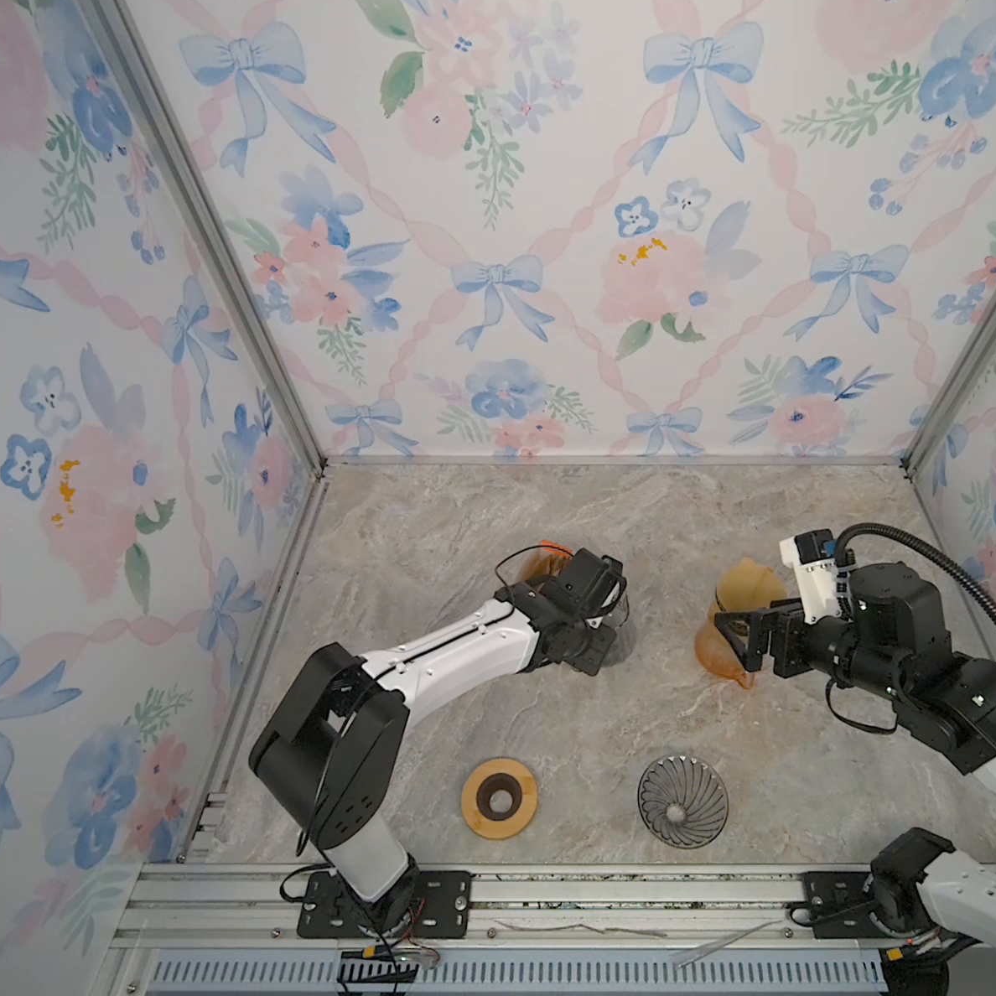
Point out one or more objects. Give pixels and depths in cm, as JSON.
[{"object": "grey glass dripper", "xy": [682, 799], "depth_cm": 81.6}, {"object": "wooden dripper ring", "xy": [499, 796], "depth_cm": 83.8}, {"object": "aluminium front rail frame", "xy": [568, 931], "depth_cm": 74.2}]
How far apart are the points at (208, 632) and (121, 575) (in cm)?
21.6
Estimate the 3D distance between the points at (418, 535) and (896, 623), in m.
0.819
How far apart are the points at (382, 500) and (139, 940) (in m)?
0.712
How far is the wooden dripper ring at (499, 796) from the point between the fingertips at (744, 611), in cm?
41.2
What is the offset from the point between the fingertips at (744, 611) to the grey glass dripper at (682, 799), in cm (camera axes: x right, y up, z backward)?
-5.8, -25.6, -8.2
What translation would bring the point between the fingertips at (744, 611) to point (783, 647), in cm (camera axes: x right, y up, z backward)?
1.1, -2.1, 10.8
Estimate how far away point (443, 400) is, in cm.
117.7
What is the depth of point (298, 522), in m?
1.209
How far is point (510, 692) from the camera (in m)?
0.936
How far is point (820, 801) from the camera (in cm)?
84.0
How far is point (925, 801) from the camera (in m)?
0.840
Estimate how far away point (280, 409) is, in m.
1.140
